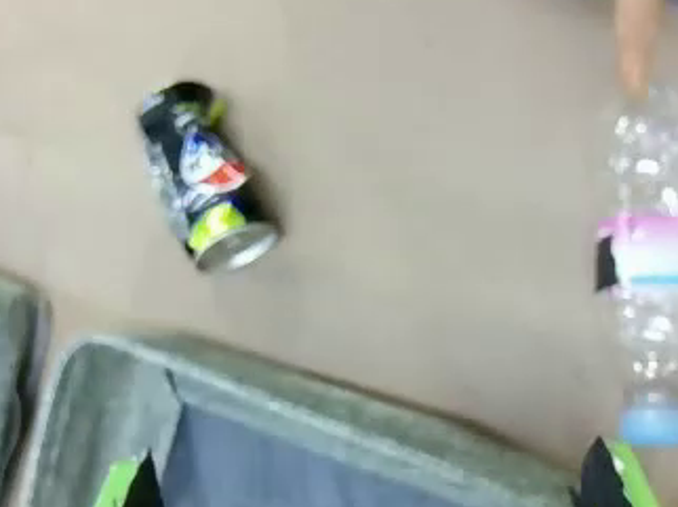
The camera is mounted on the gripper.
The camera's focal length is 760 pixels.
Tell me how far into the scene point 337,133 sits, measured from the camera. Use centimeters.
47.2 cm.
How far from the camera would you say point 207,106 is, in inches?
18.6 in.
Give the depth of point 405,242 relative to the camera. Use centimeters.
44.4 cm.
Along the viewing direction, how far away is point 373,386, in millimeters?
440 mm.
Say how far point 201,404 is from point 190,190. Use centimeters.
13.7 cm.
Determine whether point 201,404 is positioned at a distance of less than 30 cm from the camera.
No.
